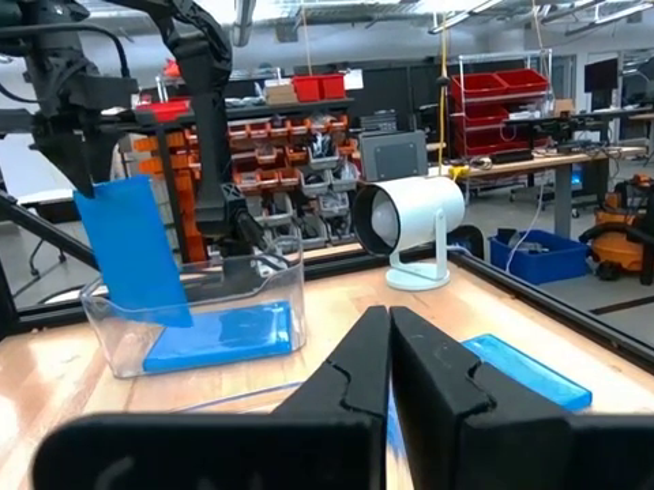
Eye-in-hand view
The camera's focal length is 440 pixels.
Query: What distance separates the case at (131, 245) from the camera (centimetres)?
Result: Seen from the camera, the case at (131, 245) lies at a depth of 50.7 cm.
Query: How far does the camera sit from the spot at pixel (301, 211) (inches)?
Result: Relative to the camera, the spot at pixel (301, 211) sits at a depth of 91.9 in.
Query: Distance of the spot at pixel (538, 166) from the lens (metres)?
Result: In camera coordinates, the spot at pixel (538, 166) has a depth of 2.434 m.
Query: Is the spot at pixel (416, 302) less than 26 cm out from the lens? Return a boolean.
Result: False
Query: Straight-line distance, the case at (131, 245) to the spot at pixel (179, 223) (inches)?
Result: From the case at (131, 245) to the spot at pixel (179, 223) it is 85.3 in.
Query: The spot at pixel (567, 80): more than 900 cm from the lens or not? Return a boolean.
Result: False
